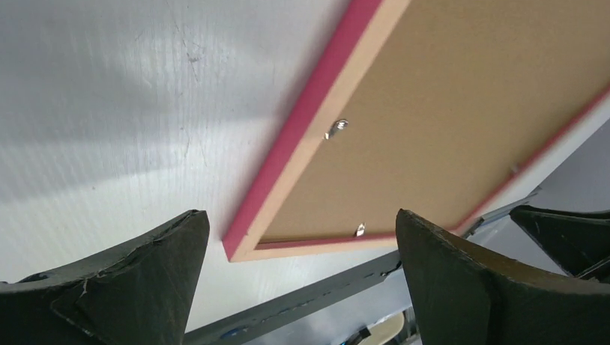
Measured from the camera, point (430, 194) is 37.3cm away.
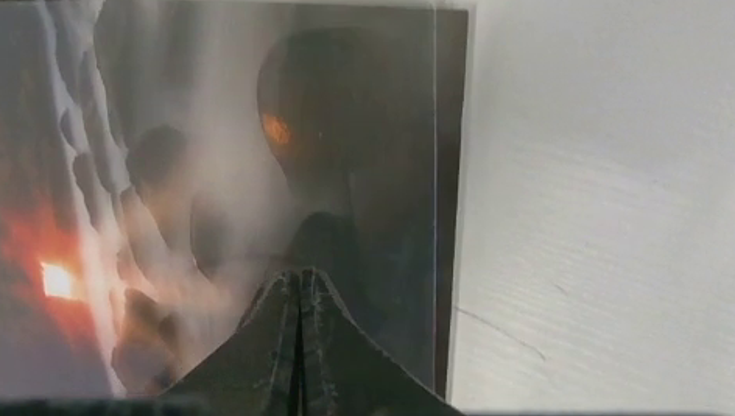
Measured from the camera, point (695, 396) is 23.7cm away.
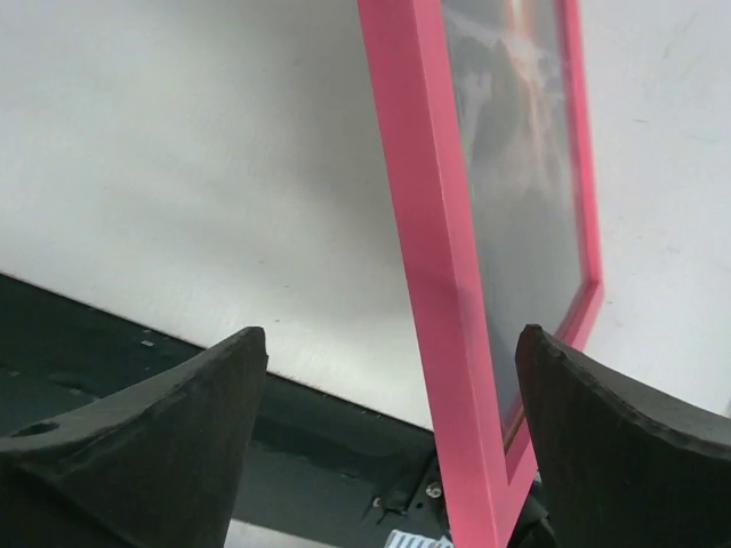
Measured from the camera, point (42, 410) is 37.6cm away.
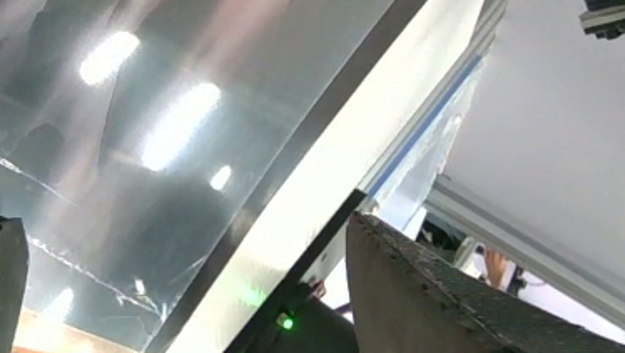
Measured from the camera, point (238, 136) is 23.4cm away.
